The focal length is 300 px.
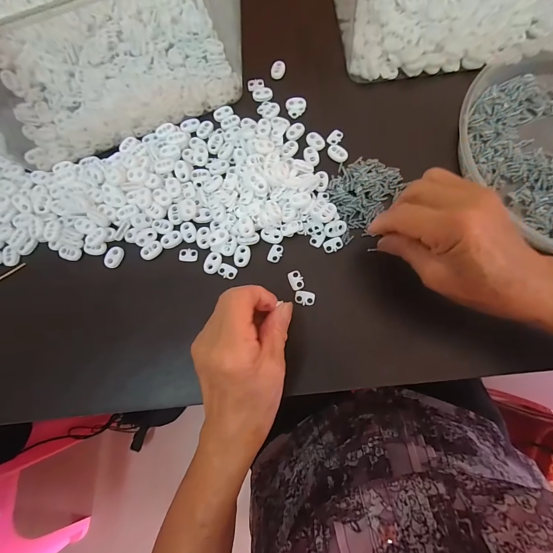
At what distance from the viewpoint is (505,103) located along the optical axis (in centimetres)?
31.8

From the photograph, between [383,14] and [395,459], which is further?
[383,14]

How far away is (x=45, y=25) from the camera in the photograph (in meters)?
0.34

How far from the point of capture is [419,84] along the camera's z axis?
0.35 metres

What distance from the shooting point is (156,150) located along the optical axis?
0.32m

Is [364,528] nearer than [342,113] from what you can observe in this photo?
Yes

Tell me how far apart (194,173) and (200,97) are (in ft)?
0.30

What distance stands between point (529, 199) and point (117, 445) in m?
1.22

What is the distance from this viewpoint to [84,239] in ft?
1.01

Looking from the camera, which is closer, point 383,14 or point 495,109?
point 495,109

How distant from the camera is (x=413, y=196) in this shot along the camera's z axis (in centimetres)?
22.3

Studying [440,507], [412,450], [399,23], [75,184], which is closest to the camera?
[440,507]

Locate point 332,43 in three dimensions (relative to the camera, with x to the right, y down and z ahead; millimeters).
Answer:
(67, -276, 355)

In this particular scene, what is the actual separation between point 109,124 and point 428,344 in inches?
16.93

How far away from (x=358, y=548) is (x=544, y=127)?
0.43m

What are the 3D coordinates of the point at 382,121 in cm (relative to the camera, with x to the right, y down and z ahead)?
(12.9, -19.0, 36.5)

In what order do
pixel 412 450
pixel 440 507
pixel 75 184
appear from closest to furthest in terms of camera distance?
pixel 440 507
pixel 412 450
pixel 75 184

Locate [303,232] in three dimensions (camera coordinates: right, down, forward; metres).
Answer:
(0.027, -0.045, 0.301)

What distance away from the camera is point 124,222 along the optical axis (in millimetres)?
307

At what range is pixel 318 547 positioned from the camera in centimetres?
21.7

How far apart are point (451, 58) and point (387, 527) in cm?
45.6

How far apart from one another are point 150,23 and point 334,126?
0.848ft

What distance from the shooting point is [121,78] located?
1.132 feet
